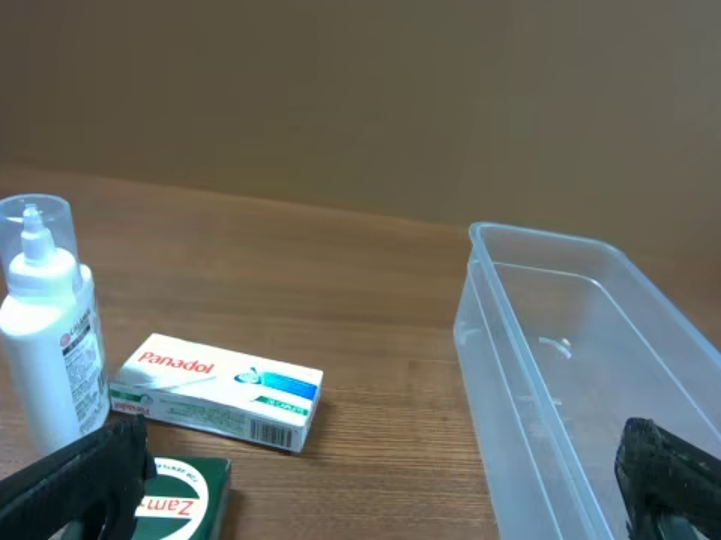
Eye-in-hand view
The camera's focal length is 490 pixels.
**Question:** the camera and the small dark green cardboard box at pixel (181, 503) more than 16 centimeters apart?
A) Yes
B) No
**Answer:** A) Yes

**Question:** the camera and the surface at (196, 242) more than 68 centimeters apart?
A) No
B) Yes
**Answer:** A) No

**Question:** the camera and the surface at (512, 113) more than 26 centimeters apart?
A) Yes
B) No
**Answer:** A) Yes

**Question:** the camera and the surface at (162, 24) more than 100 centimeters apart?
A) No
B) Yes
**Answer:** A) No

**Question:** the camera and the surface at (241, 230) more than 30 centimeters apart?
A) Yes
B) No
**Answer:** A) Yes

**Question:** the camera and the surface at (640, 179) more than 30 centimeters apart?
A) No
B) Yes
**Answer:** B) Yes

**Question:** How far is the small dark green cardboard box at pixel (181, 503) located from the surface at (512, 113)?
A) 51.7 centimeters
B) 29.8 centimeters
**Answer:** A) 51.7 centimeters

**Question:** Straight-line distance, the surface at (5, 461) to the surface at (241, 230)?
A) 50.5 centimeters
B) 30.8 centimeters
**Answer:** B) 30.8 centimeters

